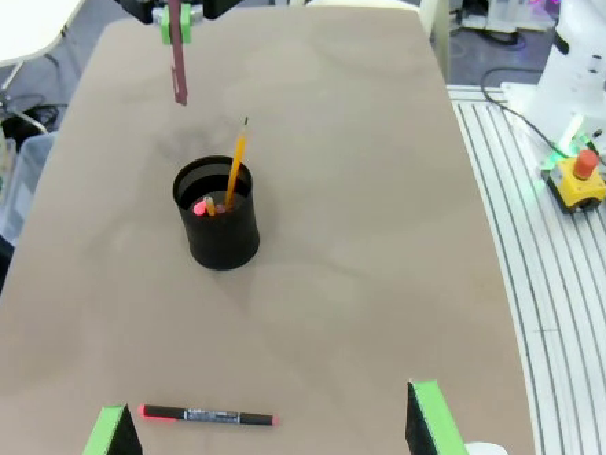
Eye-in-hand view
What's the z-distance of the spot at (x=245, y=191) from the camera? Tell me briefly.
Close to 526 millimetres.

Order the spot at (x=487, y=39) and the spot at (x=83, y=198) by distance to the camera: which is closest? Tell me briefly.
The spot at (x=83, y=198) is closest.

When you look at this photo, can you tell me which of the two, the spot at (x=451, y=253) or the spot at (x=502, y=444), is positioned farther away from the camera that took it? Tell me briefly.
It would be the spot at (x=451, y=253).

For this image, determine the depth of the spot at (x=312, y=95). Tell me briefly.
It's roughly 735 millimetres from the lens.

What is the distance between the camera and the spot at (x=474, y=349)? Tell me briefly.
It's 497 millimetres away.

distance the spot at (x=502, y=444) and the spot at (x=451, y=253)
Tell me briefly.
approx 226 millimetres

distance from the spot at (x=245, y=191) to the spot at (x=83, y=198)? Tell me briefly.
Best guess: 249 millimetres.

